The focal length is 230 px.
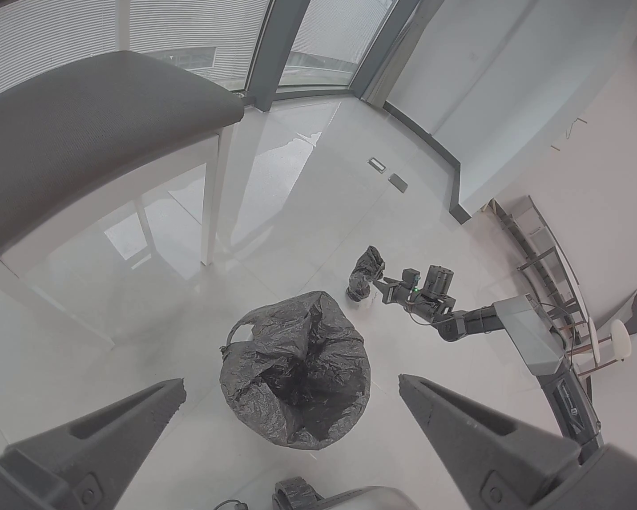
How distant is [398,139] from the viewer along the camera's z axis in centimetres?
194.3

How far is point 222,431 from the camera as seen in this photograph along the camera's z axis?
15.62 inches

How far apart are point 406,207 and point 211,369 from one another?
1227 millimetres

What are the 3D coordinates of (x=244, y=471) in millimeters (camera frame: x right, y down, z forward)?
(-146, 482, 367)

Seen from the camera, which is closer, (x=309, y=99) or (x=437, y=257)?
(x=437, y=257)

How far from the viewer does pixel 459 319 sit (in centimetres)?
41.0

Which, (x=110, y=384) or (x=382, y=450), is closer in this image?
(x=110, y=384)

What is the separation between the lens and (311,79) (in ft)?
5.12

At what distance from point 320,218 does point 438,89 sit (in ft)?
7.62

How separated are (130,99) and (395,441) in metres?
0.95

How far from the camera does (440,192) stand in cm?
170.5

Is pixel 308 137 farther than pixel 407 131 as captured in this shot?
No

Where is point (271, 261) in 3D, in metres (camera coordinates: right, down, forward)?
(-0.142, 0.018, 0.692)

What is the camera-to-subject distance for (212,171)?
348 mm

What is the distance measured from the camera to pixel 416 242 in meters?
1.13

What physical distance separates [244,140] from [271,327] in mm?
931

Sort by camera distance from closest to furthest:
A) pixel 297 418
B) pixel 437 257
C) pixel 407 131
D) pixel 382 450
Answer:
pixel 297 418
pixel 382 450
pixel 437 257
pixel 407 131

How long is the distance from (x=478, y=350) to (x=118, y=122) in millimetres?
1389

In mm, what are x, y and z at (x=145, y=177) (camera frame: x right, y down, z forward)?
(-204, -98, 223)

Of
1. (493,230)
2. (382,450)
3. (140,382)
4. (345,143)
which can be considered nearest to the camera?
(140,382)

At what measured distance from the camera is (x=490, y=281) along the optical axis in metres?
1.38

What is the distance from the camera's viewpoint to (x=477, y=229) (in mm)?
1727

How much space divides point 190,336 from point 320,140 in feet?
3.91
